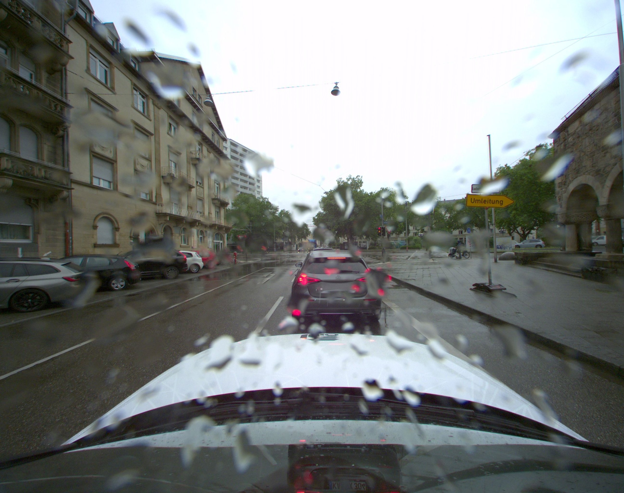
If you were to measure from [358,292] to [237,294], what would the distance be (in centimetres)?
497

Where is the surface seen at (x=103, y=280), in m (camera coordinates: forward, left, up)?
(9.26, 8.45, -1.40)

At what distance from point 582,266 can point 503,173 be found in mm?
4313

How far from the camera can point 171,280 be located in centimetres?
1266

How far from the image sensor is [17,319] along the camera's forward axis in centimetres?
604

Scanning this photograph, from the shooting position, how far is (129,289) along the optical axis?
32.2 ft

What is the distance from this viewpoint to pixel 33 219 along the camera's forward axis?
11863 mm

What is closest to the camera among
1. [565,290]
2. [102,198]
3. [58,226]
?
[565,290]

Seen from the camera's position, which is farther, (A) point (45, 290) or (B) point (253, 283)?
(B) point (253, 283)

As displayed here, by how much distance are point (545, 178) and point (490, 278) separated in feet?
12.7

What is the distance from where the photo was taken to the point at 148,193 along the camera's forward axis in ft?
65.8

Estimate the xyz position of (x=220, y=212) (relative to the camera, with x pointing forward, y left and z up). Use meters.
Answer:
(34.48, 14.15, 4.79)

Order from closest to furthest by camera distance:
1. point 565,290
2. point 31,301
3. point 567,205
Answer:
1. point 565,290
2. point 31,301
3. point 567,205

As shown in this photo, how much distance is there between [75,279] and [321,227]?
59915 mm

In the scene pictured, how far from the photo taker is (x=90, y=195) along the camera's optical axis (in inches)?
577

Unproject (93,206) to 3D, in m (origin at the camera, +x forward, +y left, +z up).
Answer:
(14.82, 14.17, 2.40)

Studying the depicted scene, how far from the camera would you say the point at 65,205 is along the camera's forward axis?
13.2 m

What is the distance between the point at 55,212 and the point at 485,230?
320ft

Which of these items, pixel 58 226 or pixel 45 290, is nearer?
pixel 45 290

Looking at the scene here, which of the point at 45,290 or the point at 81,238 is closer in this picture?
the point at 45,290

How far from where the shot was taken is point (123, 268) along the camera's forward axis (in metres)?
9.67

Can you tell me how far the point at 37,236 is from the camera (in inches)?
469

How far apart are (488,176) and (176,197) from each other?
2628 centimetres
